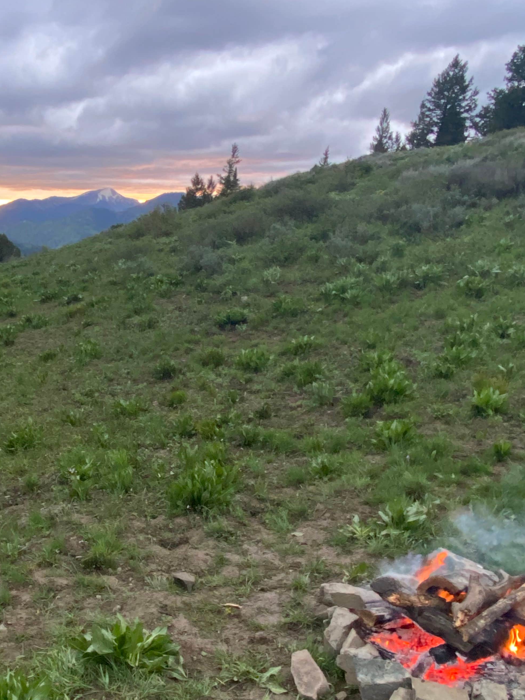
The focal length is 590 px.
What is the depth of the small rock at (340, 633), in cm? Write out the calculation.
Opposite edges: (348, 608), (325, 651)
Real size ~ 37.4 cm
Apparent size = sqrt((348 - 325)**2 + (651 - 608)**2) = 49 px
Distance from the camera = focal length * real size / apparent size = 590 * 37.4 / 49 = 450.3 cm
